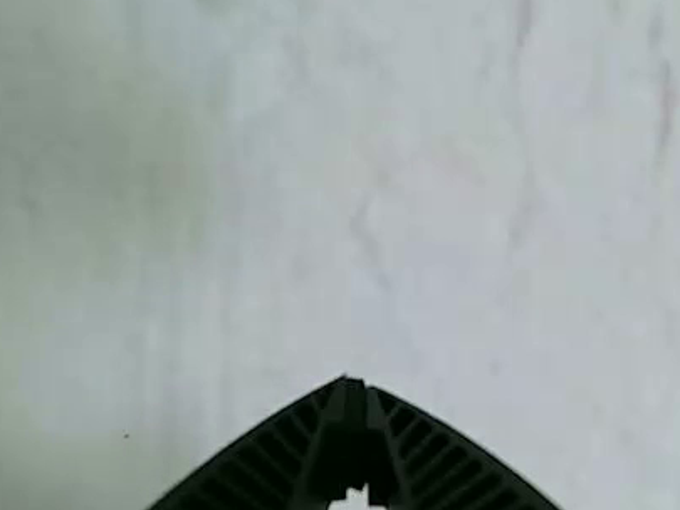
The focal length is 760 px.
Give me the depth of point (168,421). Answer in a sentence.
Measured from the camera, point (168,421) is 19.0cm away.

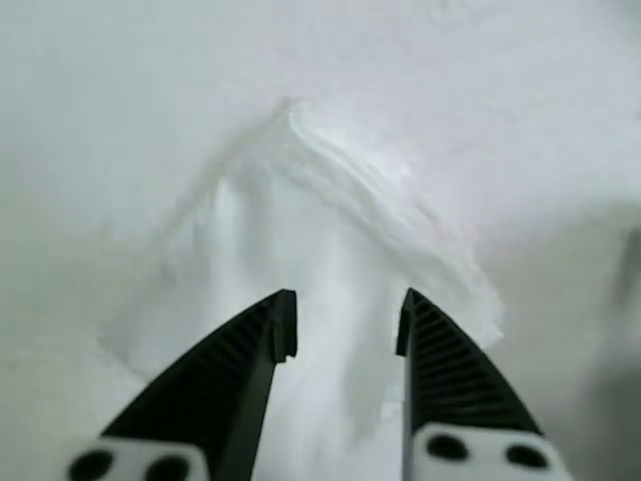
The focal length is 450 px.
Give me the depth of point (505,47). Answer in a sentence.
Measured from the camera, point (505,47) is 20.9cm away.

